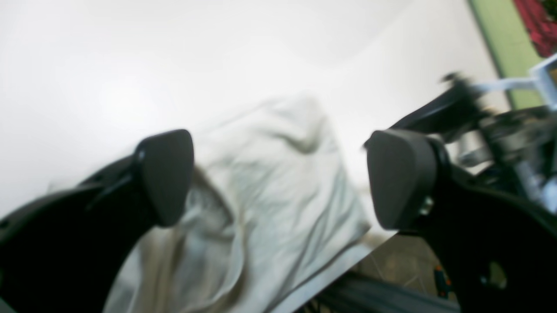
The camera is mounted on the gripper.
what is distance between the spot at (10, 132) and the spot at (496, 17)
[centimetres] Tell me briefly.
83.9 centimetres or so.
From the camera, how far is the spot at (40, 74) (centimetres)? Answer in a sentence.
That's 17.4 centimetres.
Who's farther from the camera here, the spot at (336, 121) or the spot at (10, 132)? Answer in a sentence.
The more distant is the spot at (336, 121).
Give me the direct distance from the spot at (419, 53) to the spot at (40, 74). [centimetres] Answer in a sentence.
They're about 45.9 centimetres apart.
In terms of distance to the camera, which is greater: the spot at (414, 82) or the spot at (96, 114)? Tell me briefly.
the spot at (414, 82)
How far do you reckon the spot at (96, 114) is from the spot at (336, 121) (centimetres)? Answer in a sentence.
That's roughly 23.1 centimetres.
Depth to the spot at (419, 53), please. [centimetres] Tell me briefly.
Estimated at 37.4 centimetres.
